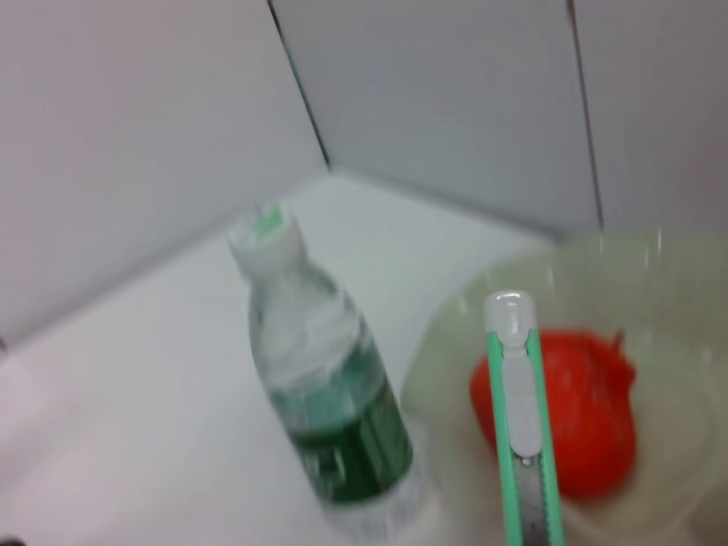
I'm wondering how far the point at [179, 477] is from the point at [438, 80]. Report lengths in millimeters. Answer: around 366 millimeters
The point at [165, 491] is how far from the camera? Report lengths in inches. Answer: around 17.9 inches
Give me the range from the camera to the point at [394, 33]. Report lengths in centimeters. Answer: around 58.5 centimeters
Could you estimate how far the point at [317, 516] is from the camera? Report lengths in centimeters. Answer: around 39.7 centimeters
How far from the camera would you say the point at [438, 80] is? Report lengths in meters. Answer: around 0.573 meters
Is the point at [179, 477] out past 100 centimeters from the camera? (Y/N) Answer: N
